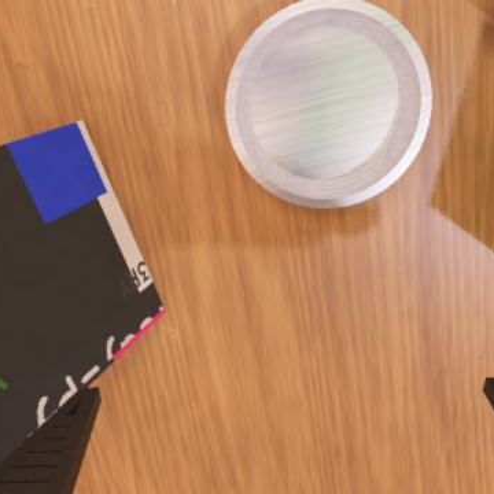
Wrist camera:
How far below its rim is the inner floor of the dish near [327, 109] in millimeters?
12 mm.
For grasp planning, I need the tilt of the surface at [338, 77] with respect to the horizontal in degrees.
0°.
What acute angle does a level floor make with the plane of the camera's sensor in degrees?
19°.
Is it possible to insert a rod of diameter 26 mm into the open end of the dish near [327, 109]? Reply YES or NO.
YES.
